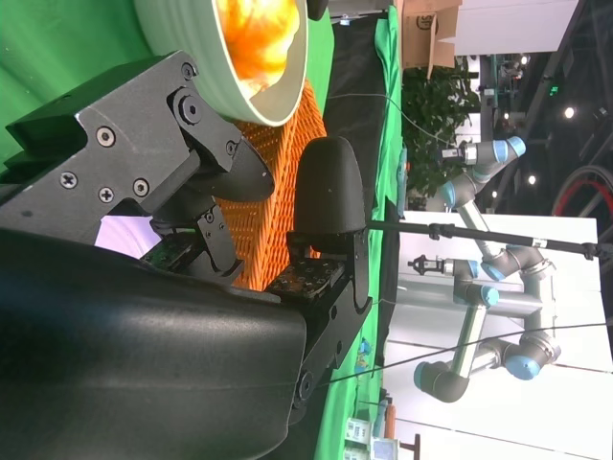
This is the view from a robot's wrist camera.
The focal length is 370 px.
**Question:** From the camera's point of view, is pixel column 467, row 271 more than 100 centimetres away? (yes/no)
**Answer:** yes

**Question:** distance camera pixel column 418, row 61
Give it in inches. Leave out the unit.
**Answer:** 80.5

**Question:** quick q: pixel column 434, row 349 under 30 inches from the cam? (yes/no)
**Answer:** no

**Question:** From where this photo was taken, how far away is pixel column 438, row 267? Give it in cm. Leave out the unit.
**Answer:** 144.7

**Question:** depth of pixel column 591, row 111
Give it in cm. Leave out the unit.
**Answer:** 373.8

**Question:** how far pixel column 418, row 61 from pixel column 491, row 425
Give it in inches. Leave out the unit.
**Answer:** 72.6

